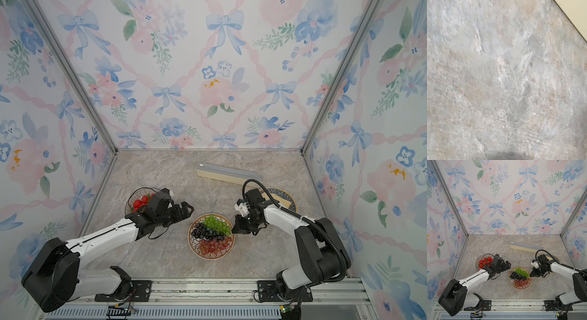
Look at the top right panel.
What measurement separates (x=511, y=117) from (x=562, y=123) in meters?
0.098

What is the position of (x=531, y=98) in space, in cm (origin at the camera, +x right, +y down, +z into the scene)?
(2.5, 2.1, 25.8)

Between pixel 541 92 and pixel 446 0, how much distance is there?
14.5cm

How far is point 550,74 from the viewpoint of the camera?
0.293 m

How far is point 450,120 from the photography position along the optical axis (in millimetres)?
175

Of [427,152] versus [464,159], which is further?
[464,159]

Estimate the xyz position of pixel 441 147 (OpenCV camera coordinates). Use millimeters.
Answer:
(-52, 50, 164)

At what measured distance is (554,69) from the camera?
0.300m

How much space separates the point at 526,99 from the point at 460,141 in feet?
0.324

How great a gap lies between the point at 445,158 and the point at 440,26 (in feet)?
0.335

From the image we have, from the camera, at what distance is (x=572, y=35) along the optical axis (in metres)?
0.345

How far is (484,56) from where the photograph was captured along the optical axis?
0.216 meters

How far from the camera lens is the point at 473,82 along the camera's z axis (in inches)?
7.89

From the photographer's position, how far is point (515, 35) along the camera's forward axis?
0.829 ft

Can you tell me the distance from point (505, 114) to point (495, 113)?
0.014 meters

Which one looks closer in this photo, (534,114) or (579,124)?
(534,114)

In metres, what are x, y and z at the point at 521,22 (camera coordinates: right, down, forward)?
(0.012, -0.057, 0.263)

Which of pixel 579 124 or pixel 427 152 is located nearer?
pixel 427 152

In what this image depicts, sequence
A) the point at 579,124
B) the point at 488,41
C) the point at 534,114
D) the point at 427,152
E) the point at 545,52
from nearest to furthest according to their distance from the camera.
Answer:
the point at 427,152 < the point at 488,41 < the point at 534,114 < the point at 545,52 < the point at 579,124

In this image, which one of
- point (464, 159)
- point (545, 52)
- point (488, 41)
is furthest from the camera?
point (545, 52)

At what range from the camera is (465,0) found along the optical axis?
0.209 metres

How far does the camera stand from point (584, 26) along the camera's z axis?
0.345 metres
